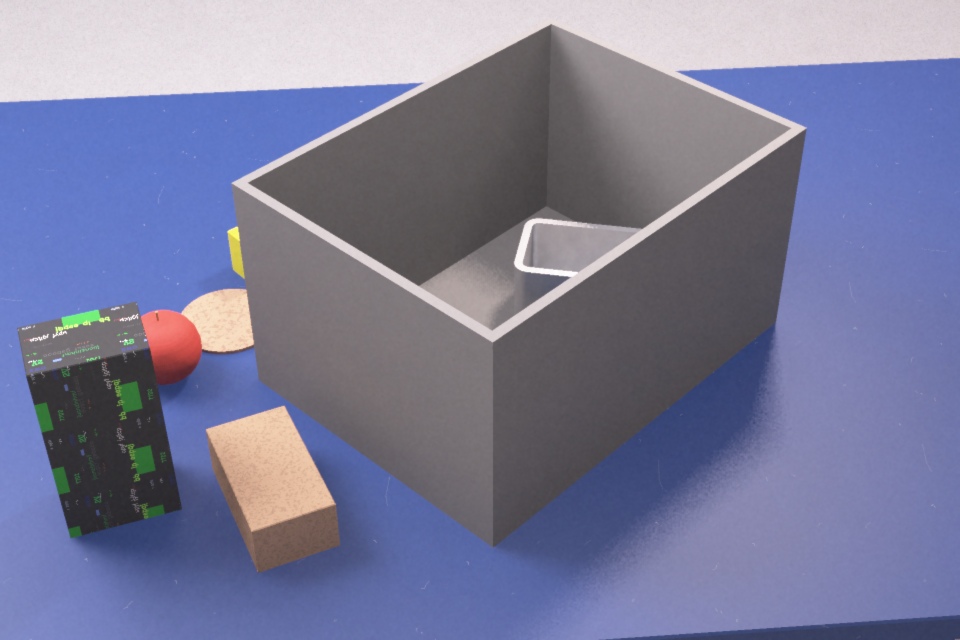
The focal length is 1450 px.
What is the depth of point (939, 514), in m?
1.21
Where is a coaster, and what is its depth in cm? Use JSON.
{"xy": [222, 321], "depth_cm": 140.8}
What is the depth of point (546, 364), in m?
1.12
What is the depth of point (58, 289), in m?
1.46
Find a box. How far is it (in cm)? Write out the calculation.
Pixel: (273, 488)
Edge pixels: (229, 506), (316, 468)
Span in the image = √((316 - 229)² + (506 - 468)²) = 95 px
Real span ≈ 7.8 cm
Depth = focal length · real span / span in the image = 1450 · 7.8 / 95 = 119.1 cm
